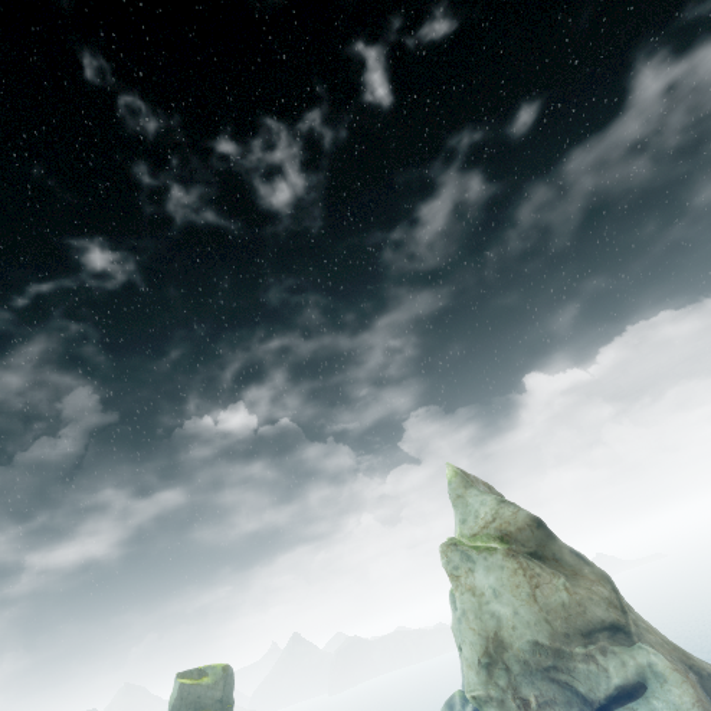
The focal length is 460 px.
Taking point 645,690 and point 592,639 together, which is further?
point 592,639

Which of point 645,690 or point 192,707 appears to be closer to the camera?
point 645,690

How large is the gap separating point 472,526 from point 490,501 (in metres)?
2.67

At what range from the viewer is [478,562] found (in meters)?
38.2

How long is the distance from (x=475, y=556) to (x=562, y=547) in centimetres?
693

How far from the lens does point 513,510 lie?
40187 mm

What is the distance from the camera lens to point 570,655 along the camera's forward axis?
33.0 m

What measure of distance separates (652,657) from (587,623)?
149 inches

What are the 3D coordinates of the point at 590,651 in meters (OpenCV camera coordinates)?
(15.73, 20.62, 32.79)

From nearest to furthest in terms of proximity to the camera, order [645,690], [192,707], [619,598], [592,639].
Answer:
[645,690] → [592,639] → [619,598] → [192,707]

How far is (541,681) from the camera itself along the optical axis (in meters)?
33.0

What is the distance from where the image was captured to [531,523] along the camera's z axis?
39.3 m

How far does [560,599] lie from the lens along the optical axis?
114 ft

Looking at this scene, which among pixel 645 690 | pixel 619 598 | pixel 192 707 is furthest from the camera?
pixel 192 707

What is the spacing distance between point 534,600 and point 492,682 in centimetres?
630

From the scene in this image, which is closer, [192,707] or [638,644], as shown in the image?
[638,644]

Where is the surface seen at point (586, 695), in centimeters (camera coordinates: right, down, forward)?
(1502, 2301, 3196)

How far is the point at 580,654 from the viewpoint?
1294 inches

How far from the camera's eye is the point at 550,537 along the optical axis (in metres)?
39.0

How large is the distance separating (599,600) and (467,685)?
37.3 feet

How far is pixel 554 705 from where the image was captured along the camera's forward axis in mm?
32321

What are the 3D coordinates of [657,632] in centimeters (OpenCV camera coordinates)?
(2108, 2019, 3452)

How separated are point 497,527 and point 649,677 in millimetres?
12458
